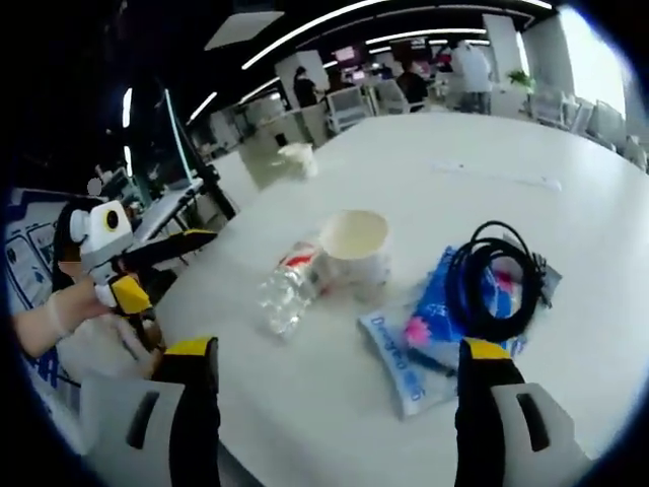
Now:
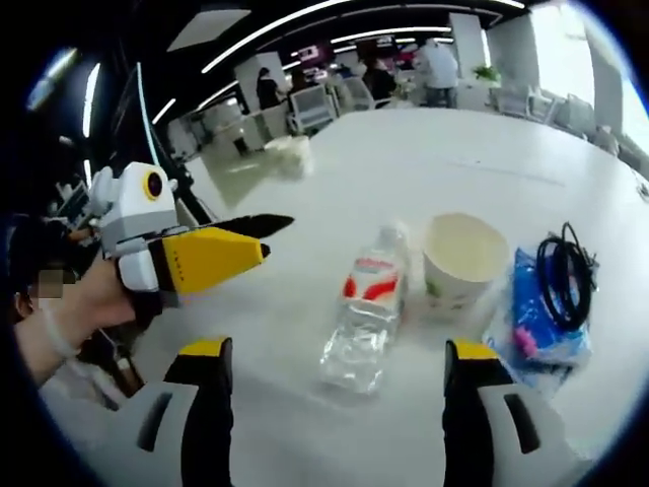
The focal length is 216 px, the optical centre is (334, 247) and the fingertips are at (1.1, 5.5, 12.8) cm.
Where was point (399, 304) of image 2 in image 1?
[310, 274]
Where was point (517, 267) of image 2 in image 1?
[440, 264]
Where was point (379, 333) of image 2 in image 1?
[291, 290]
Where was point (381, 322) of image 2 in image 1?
[294, 284]
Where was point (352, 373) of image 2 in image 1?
[275, 318]
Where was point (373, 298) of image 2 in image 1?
[291, 265]
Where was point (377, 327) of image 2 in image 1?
[289, 285]
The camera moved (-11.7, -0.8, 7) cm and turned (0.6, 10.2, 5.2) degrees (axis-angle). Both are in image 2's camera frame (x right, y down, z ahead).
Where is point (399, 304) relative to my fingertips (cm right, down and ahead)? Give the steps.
In image 1: (310, 274)
Lens distortion: small
Without the rotation = (310, 274) rotated by (-0.6, -10.2, -5.2) degrees = (273, 281)
Parallax in x = 273 - 399 = -126 px
Pixels from centre = 273 - 334 = -61 px
Depth = (focal length * move right - pixels from centre * move ahead) / parallax = (216 * (-11.7) - (-61) * 7) / (-126) = (-2527.2 - (-427)) / (-126) = -2100.2 / (-126) = 16.7 cm
Right of the camera ≈ 5.3 cm
Down from the camera ≈ 4.7 cm
Offset = (right, down, depth) - fingertips = (5.3, 4.7, 16.7) - (1.1, 5.5, 12.8) = (4.2, -0.8, 3.9) cm
Between the fingers? no
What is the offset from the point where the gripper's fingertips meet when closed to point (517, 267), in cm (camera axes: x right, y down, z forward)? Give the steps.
In image 1: (440, 264)
Lens distortion: too large to triangulate
Estimated depth ≈ 16.6 cm
Right of the camera ≈ 19.4 cm
Down from the camera ≈ 2.1 cm
Offset = (right, down, depth) - fingertips = (19.4, 2.1, 16.6) - (1.1, 5.5, 12.8) = (18.3, -3.4, 3.8) cm
Between the fingers? no
